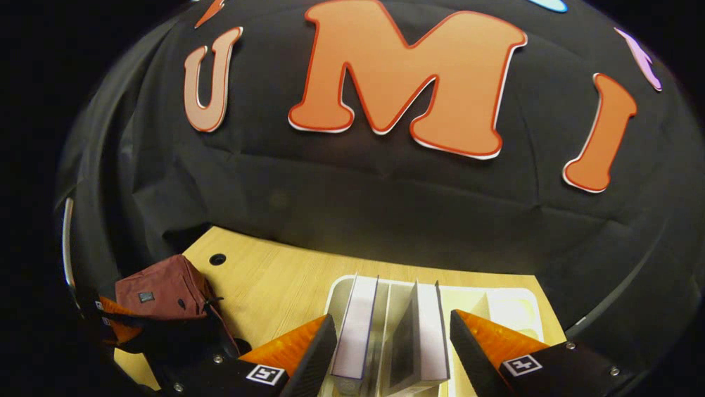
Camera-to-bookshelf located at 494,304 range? 0.259 metres from the camera.
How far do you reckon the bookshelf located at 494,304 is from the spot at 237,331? Somewhere around 0.497 metres.
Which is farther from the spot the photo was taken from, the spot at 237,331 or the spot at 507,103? I think the spot at 237,331.
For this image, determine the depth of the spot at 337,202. I'd say 0.463 metres.
